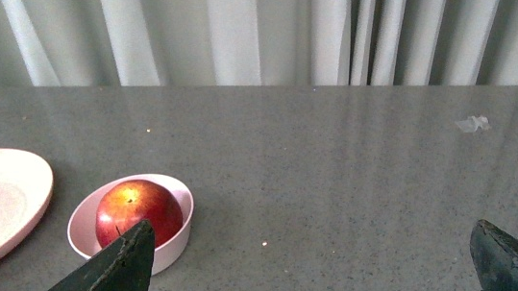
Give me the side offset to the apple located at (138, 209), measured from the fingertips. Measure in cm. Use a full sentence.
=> To line the gripper up with the apple located at (138, 209), it needs to move 13.5cm left.
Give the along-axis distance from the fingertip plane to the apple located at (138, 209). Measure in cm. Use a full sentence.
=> The forward offset of the apple located at (138, 209) from the gripper's fingertips along the tool axis is 18.9cm.
